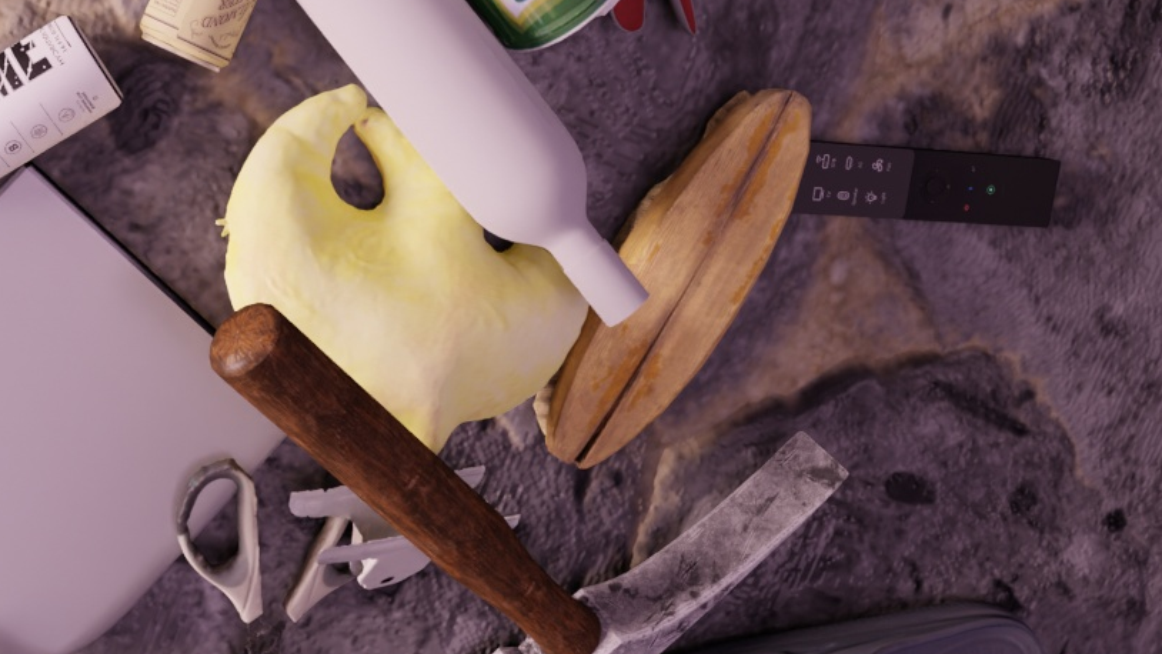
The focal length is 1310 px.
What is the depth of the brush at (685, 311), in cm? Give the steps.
Edges: (788, 91), (565, 462)
Physical size across the line of sight: about 19.7 cm
Size in the image = sqrt((788 - 565)^2 + (462 - 91)^2) = 433 px
Depth = focal length * physical size / size in the image = 1310 * 19.7 / 433 = 59.6 cm
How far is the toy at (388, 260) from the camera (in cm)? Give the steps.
Edges: (252, 147), (533, 396)
Physical size across the line of sight: about 15.9 cm
Size in the image = sqrt((533 - 252)^2 + (396 - 147)^2) = 375 px
Depth = focal length * physical size / size in the image = 1310 * 15.9 / 375 = 55.5 cm
